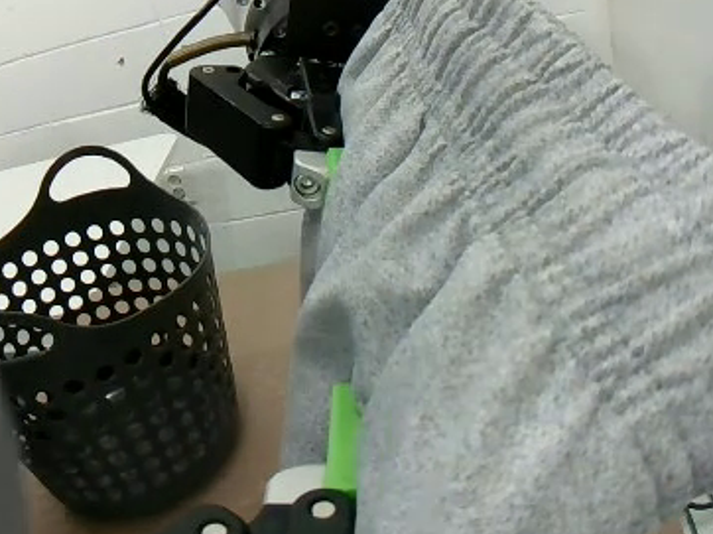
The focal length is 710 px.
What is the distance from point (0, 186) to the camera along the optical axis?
1254mm

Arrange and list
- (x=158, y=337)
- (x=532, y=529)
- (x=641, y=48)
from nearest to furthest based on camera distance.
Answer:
(x=532, y=529)
(x=158, y=337)
(x=641, y=48)

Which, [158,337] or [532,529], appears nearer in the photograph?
[532,529]

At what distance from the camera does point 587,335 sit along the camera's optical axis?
83mm

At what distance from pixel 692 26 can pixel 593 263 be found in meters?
1.891

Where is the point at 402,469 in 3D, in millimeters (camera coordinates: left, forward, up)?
(-6, 89, -26)

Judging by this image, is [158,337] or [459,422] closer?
[459,422]

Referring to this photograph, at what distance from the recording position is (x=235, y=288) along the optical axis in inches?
32.24

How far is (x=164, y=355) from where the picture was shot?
0.481m

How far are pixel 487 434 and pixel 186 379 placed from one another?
453 millimetres

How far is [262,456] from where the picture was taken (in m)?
0.597

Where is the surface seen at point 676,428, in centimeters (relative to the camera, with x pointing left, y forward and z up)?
(-3.7, 7.5, -1.9)

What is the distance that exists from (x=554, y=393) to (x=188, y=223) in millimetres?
500

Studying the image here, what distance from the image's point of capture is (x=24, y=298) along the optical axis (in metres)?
0.603

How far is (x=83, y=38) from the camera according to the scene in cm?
162.4

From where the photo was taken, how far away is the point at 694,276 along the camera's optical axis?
0.262 feet

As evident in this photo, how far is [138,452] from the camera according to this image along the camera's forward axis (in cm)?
51.1

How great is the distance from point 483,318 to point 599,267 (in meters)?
0.016

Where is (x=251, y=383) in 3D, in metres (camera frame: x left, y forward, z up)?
(0.099, 0.676, -0.113)

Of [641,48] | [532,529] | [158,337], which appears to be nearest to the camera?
[532,529]

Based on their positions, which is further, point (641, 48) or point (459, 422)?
point (641, 48)

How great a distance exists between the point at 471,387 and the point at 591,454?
0.018m

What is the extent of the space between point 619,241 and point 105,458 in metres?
0.488
